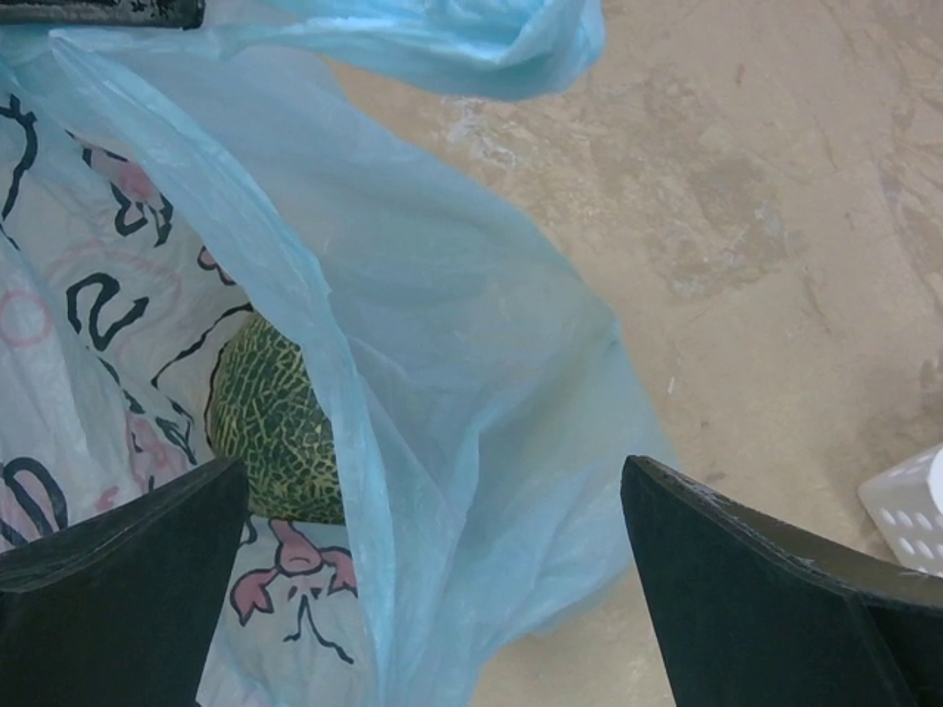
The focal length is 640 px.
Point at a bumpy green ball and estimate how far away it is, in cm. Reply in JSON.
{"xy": [267, 420], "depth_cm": 25.8}
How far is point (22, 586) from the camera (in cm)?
7.1
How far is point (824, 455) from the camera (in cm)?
33.1
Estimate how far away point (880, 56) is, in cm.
36.9
